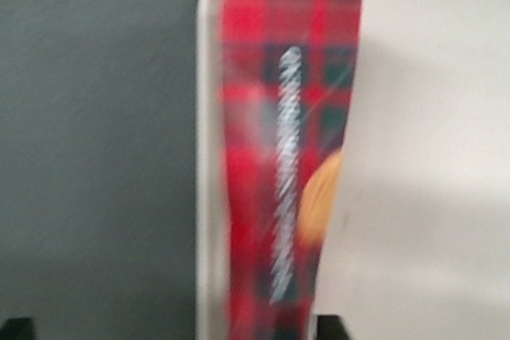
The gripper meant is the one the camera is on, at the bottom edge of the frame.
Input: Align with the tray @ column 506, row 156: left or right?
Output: right
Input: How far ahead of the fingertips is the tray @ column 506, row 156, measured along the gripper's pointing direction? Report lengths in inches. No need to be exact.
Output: 4 inches
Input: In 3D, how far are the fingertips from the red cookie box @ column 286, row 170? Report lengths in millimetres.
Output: 58 millimetres
